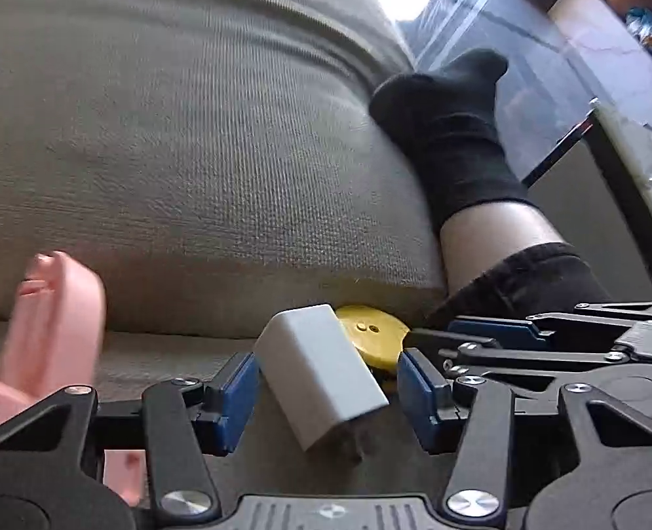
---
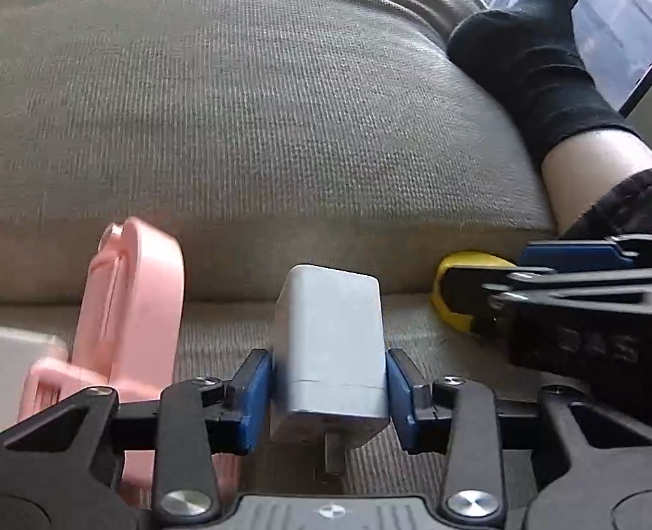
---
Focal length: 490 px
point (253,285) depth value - 7.7 in
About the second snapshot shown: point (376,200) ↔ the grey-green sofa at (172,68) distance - 4.8 in
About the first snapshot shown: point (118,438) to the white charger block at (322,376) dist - 3.9 in
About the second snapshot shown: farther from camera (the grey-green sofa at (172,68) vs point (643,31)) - point (643,31)
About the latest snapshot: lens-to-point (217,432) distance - 3.8 in
